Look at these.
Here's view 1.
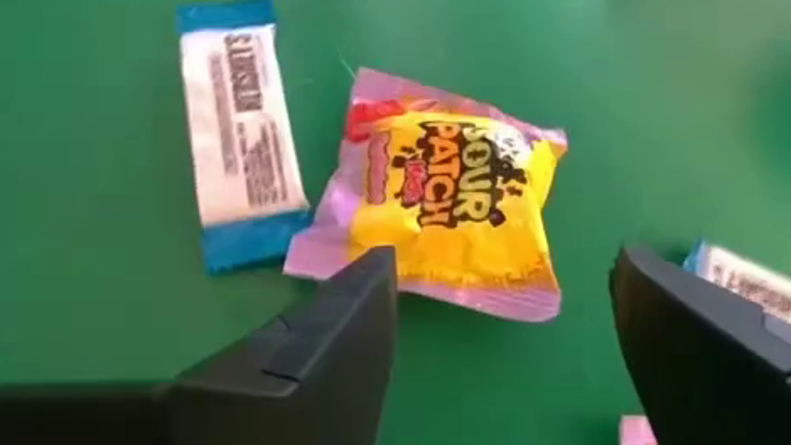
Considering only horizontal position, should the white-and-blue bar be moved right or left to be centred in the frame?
Right.
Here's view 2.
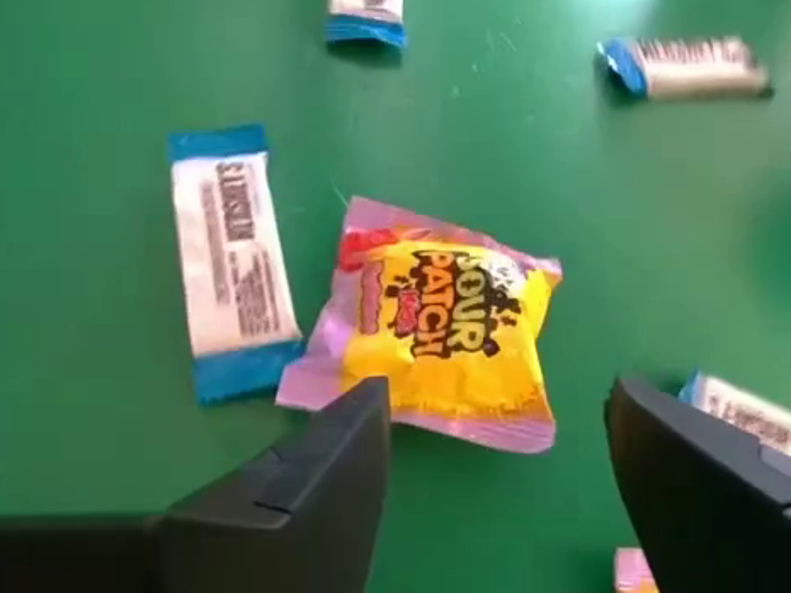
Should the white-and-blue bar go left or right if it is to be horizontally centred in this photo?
Right.
